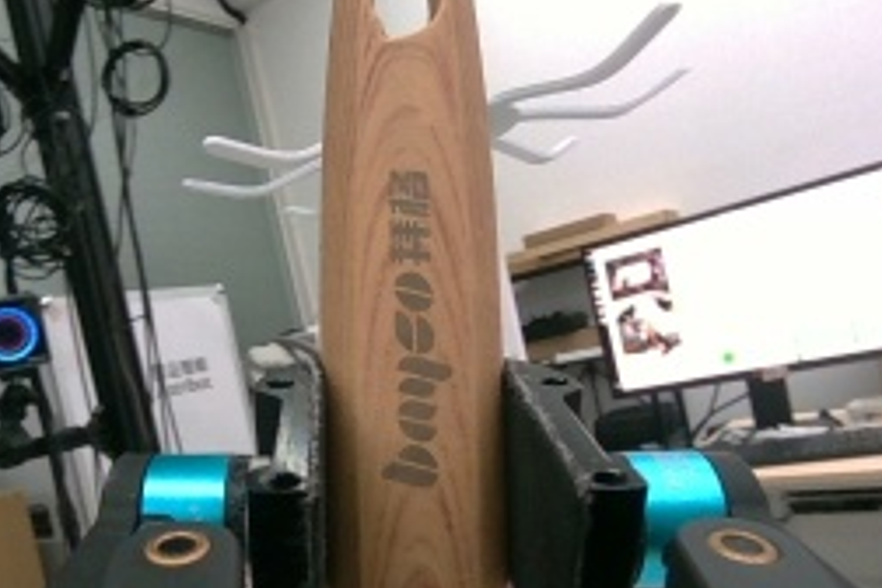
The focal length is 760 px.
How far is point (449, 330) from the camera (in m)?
0.096
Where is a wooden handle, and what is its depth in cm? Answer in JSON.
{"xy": [411, 337], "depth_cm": 9.6}
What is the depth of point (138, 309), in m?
1.653
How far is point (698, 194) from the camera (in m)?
2.338
